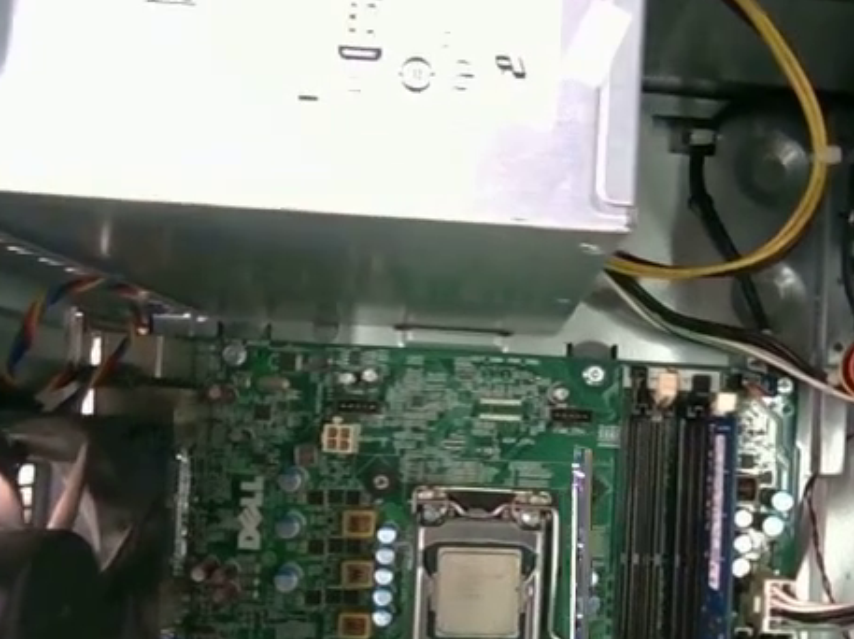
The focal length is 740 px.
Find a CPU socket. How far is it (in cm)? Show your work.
Pixel: (484, 542)
Endpoints: (415, 585), (542, 585)
Apparent span = 542 - 415 = 127 px
Physical span ≈ 4.5 cm
Distance from the camera = focal length · physical span / apparent span = 740 · 4.5 / 127 = 26.2 cm
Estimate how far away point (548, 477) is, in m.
0.275
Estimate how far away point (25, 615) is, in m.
0.156
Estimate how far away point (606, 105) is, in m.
0.135
